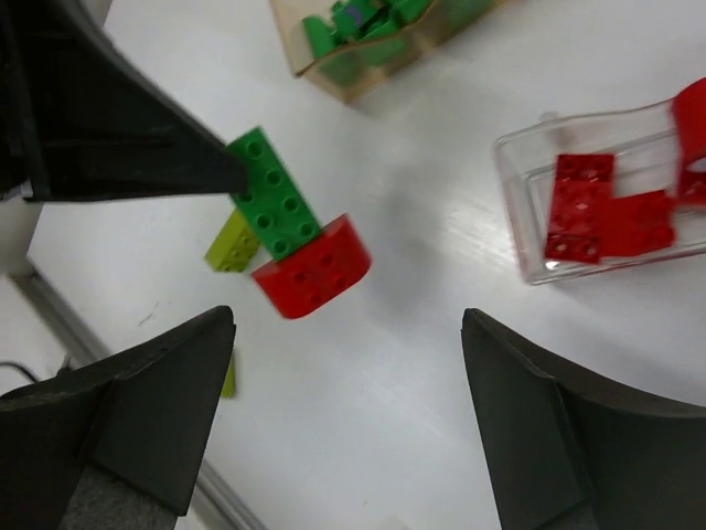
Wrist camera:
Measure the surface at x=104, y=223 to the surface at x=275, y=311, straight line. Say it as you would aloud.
two hundred seventy-six millimetres

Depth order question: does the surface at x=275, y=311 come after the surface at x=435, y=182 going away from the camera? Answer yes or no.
yes

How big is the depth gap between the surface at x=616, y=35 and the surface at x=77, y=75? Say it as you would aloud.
ninety-two millimetres

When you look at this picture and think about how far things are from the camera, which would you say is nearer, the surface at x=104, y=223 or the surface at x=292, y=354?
the surface at x=292, y=354

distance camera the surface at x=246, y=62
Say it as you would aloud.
four hundred eight millimetres

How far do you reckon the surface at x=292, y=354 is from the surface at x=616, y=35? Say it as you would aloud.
three hundred twenty-one millimetres

